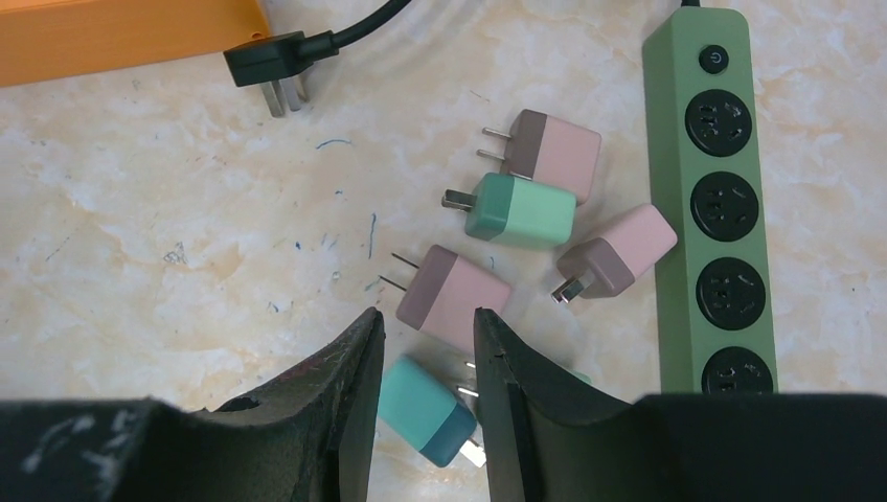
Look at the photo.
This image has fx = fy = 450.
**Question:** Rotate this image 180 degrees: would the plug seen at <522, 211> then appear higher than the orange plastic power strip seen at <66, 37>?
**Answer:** yes

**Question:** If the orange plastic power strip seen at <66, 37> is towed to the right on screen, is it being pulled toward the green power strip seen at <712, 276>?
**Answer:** yes

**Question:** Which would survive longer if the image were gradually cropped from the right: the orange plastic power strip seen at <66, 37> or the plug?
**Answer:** the orange plastic power strip

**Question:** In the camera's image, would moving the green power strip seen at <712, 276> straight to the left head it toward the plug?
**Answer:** yes

